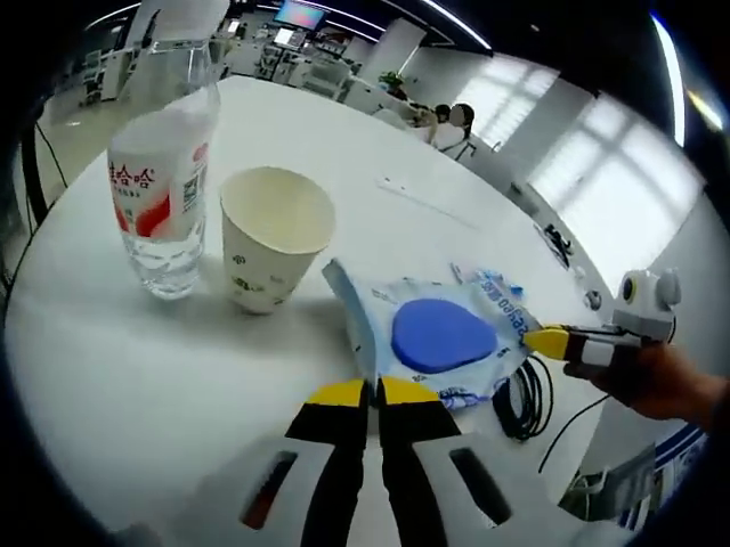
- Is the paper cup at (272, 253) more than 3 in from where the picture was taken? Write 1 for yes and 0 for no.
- 1
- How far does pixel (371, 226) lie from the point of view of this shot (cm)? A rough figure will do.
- 30 cm.
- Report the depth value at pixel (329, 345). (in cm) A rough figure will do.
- Somewhere near 17 cm.
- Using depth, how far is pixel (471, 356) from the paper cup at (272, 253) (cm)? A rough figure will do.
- Estimated: 16 cm.
